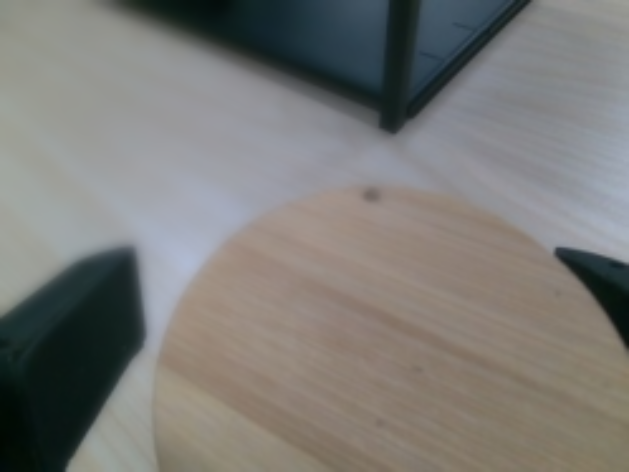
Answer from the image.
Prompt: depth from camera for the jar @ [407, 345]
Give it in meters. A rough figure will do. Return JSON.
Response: {"answer_m": 0.06}

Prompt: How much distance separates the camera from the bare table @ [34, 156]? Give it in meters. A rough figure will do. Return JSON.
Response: {"answer_m": 0.22}

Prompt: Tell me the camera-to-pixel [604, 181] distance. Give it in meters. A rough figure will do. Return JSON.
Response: {"answer_m": 0.20}

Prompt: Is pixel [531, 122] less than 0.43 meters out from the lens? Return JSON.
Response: {"answer": true}

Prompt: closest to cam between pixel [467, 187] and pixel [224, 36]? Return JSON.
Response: {"answer": "pixel [467, 187]"}

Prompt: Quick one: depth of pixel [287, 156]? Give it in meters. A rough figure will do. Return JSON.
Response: {"answer_m": 0.21}

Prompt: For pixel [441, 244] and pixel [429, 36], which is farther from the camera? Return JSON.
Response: {"answer": "pixel [429, 36]"}

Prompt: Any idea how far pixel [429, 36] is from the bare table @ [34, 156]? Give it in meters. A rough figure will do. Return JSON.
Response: {"answer_m": 0.23}

